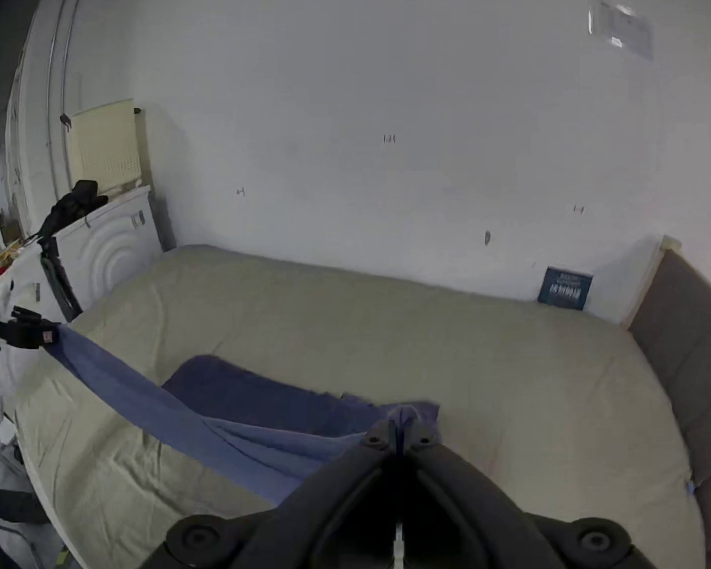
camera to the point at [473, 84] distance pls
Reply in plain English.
Approximately 24.7 inches.
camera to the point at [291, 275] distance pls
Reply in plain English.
Approximately 40.3 inches.
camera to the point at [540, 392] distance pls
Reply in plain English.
Approximately 19.7 inches.
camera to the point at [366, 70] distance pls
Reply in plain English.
Approximately 28.2 inches.
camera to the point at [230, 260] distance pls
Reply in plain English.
Approximately 45.6 inches.
